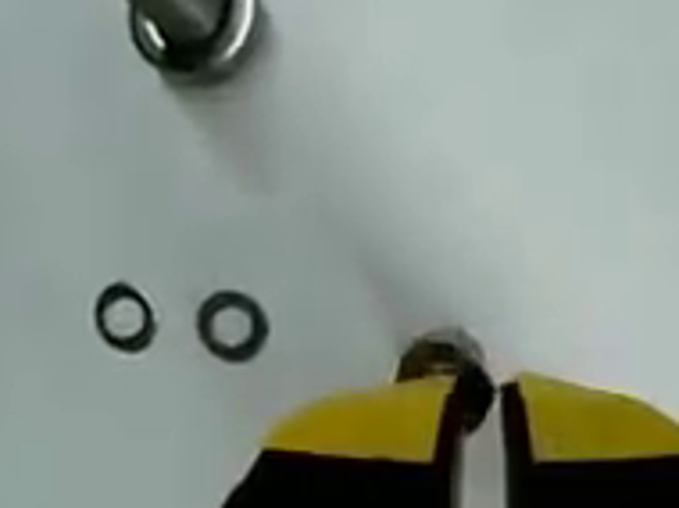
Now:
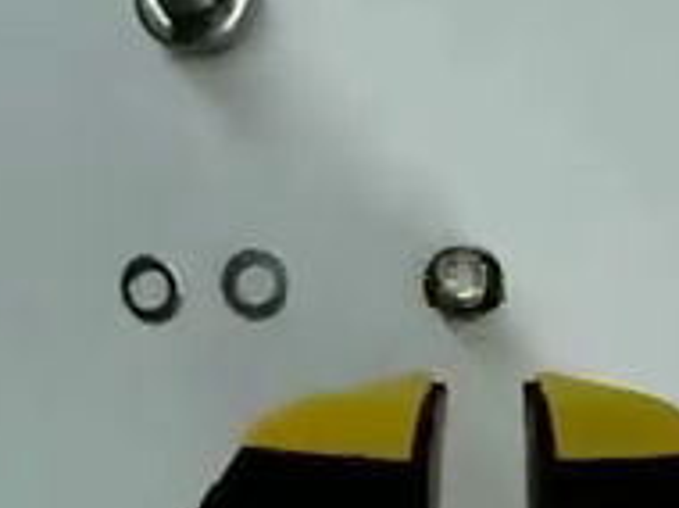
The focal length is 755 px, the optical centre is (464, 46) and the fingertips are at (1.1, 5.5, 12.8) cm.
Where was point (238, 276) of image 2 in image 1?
[215, 317]
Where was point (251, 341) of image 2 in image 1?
[225, 381]
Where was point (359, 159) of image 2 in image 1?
[353, 200]
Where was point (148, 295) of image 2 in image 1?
[122, 323]
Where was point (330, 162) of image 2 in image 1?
[323, 202]
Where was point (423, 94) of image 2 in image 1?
[426, 143]
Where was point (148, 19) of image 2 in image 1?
[143, 43]
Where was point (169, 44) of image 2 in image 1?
[164, 69]
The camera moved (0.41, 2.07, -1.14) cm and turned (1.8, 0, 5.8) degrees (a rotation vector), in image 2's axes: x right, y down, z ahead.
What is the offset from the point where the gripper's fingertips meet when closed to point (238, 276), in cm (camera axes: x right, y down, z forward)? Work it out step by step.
Match in image 1: (215, 317)
Lens distortion: too large to triangulate
Estimated depth ≈ 19.3 cm
Right of the camera ≈ -6.2 cm
Down from the camera ≈ 6.3 cm
Offset = (right, down, depth) - fingertips = (-6.2, 6.3, 19.3) - (1.1, 5.5, 12.8) = (-7.3, 0.8, 6.5) cm
Is that point where the fingertips would close? no
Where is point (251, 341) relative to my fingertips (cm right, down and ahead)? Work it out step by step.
Match in image 1: (225, 381)
Lens distortion: too large to triangulate
Estimated depth ≈ 18.7 cm
Right of the camera ≈ -5.7 cm
Down from the camera ≈ 8.0 cm
Offset = (right, down, depth) - fingertips = (-5.7, 8.0, 18.7) - (1.1, 5.5, 12.8) = (-6.8, 2.5, 5.9) cm
Is that point where the fingertips would close? no
